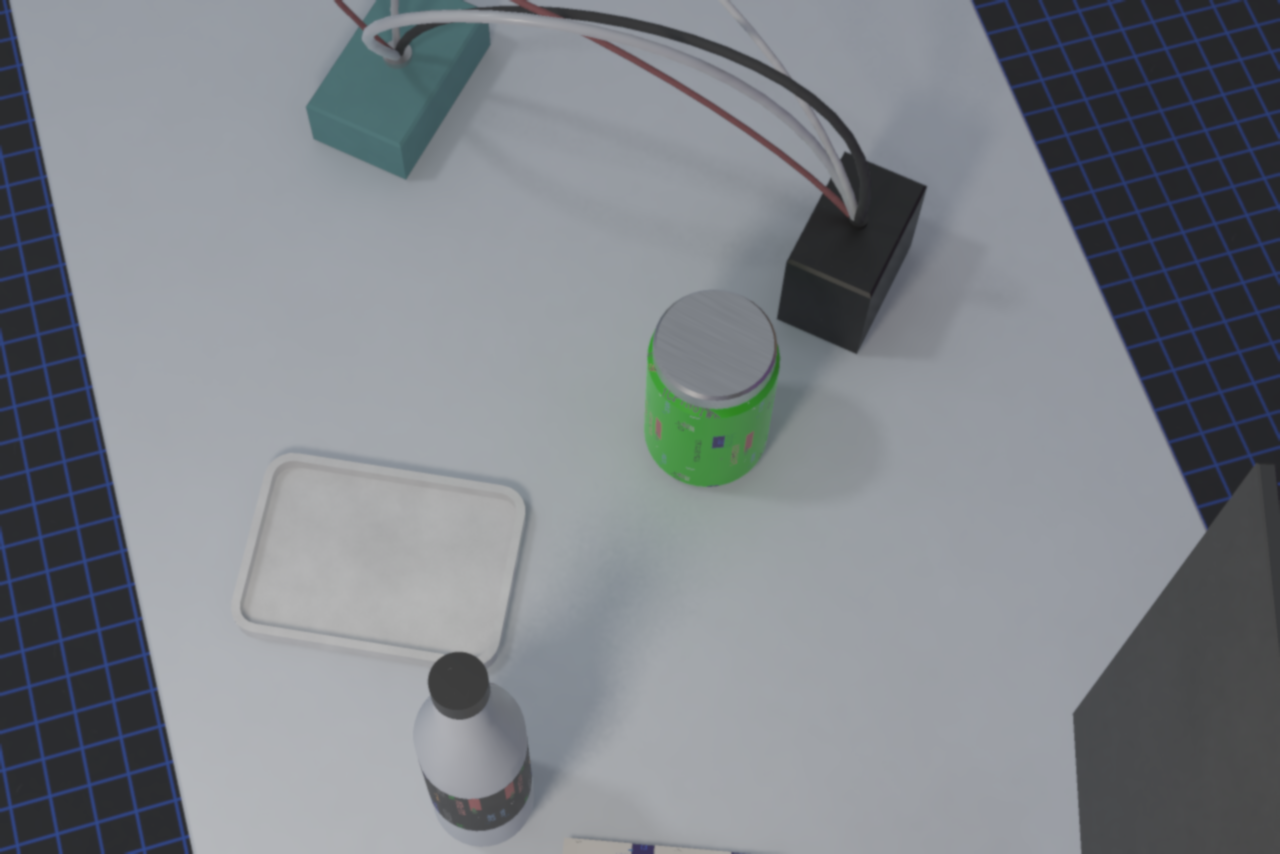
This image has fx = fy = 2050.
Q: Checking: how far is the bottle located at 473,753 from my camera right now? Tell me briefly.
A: Approximately 3.5 feet.
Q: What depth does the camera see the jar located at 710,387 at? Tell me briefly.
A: Somewhere near 3.9 feet.
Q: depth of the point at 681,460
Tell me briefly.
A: Somewhere near 4.2 feet.
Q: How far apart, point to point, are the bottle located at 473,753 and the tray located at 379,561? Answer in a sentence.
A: It's about 0.8 feet.
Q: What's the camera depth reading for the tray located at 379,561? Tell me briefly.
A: About 4.2 feet.
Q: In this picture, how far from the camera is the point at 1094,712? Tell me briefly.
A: Roughly 3.6 feet.
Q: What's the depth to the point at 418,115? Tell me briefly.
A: Looks like 4.5 feet.
